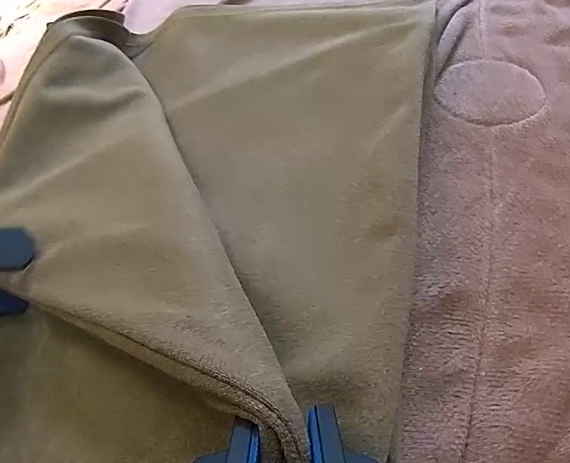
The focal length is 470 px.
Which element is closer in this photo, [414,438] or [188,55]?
[414,438]

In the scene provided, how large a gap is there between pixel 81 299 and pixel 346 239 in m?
0.10

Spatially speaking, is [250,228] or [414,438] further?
[250,228]

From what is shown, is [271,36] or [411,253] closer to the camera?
[411,253]

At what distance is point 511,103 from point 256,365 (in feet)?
0.62

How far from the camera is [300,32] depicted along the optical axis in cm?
29.2

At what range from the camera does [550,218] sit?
181 millimetres

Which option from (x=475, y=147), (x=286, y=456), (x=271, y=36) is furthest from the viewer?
(x=271, y=36)

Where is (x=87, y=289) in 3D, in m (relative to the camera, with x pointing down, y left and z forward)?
(0.018, 0.066, 0.152)

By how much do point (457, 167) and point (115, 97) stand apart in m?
0.17

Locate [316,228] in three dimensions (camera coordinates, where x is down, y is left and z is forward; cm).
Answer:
(-0.2, -1.3, 20.4)

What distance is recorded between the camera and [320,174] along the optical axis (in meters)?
0.22

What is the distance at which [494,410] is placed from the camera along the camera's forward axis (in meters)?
0.15

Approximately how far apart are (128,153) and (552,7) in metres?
0.28

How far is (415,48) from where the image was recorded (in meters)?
0.24

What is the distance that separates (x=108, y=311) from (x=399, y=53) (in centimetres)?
19.5

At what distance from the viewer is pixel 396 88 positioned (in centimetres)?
23.0

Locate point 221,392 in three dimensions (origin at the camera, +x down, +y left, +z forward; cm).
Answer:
(3.9, 1.6, 11.4)

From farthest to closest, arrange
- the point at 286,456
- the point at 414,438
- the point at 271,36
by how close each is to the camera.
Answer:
the point at 271,36 > the point at 414,438 > the point at 286,456

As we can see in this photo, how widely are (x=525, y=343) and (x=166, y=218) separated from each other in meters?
0.14

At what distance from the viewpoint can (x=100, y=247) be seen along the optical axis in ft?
0.53

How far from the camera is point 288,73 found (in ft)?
0.90

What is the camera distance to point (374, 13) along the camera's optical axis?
0.28 metres
